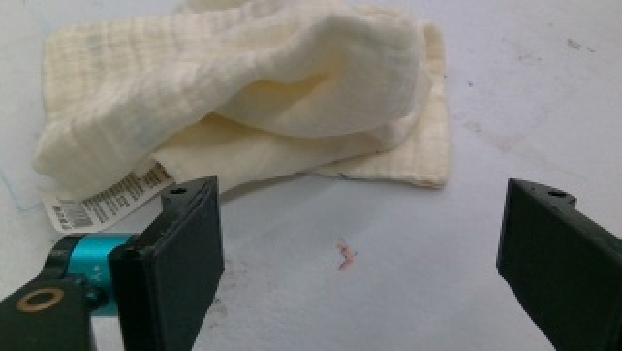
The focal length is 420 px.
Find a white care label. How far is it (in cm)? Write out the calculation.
Location: (88, 216)
Edges: (49, 216), (159, 191)
Size in pixels = sqrt((159 - 49)^2 + (216 - 191)^2) = 113 px
Physical size ≈ 4.5 cm
Distance from the camera = focal length * physical size / size in pixels = 420 * 4.5 / 113 = 16.7 cm
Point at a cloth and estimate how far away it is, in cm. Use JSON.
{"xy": [272, 82], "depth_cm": 14.8}
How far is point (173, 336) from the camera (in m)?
0.074
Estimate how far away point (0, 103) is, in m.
0.217
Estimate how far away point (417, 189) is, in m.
0.179
